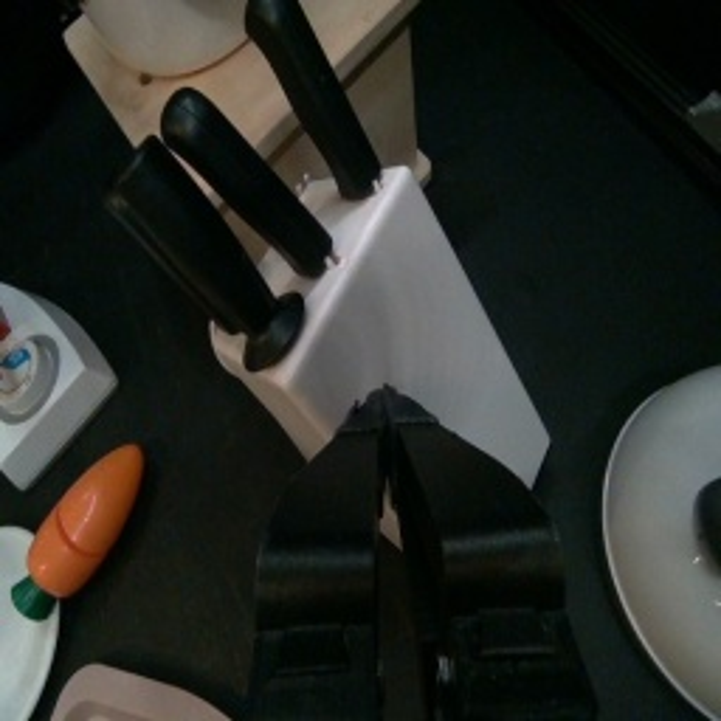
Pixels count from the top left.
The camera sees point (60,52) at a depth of 38 cm.
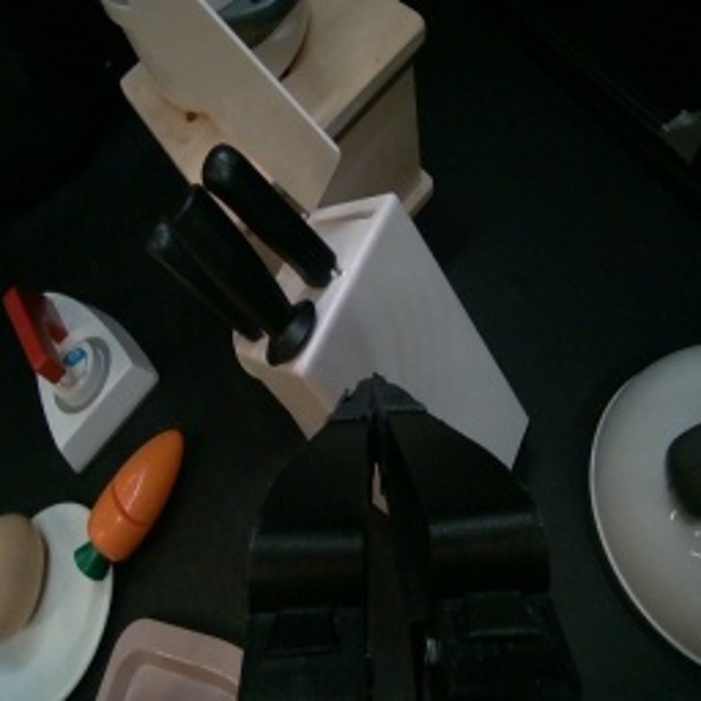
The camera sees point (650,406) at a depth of 22 cm.
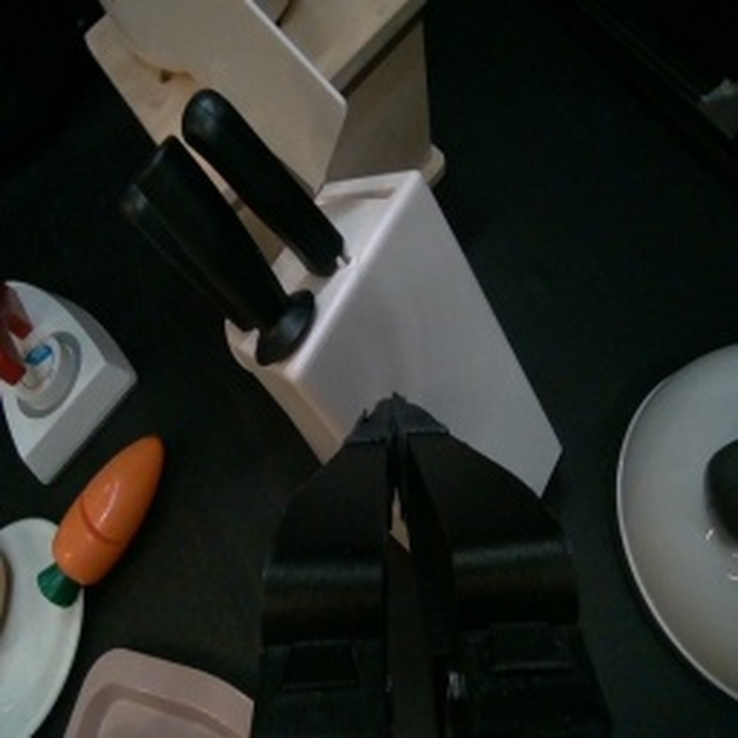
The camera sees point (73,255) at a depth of 35 cm.
